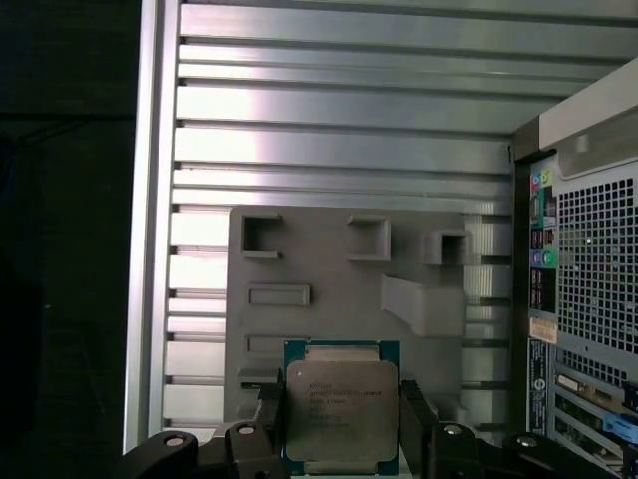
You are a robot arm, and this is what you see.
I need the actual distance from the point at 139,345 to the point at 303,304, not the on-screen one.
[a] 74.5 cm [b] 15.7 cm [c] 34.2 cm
[b] 15.7 cm
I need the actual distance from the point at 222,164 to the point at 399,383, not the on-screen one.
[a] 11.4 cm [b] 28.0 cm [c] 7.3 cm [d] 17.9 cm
[b] 28.0 cm
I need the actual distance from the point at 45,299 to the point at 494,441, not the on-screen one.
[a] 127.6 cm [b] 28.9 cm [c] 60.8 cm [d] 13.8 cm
[a] 127.6 cm
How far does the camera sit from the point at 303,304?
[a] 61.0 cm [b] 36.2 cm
[b] 36.2 cm
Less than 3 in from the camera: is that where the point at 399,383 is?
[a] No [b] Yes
[a] No
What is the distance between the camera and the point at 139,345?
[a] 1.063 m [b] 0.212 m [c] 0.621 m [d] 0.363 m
[d] 0.363 m
